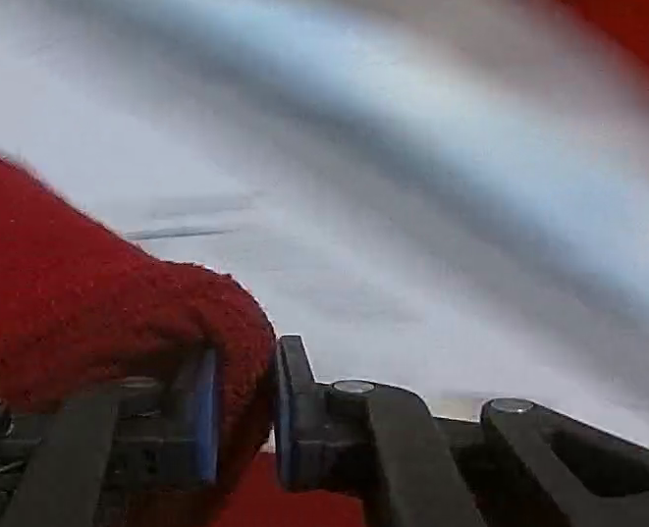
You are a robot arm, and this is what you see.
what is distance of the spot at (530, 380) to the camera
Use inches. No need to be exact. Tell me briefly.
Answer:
The distance between the lens and the spot at (530, 380) is 18 inches.
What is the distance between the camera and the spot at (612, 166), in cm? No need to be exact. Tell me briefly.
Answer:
The spot at (612, 166) lies at roughly 68 centimetres from the camera.
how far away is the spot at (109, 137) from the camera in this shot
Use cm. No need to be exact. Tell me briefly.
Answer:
Along the camera's viewing axis, the spot at (109, 137) is 44 centimetres out.
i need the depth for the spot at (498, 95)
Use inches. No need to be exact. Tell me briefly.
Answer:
The range from the camera to the spot at (498, 95) is 26 inches.
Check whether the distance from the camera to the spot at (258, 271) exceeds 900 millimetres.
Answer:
No
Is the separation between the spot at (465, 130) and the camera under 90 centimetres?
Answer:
Yes
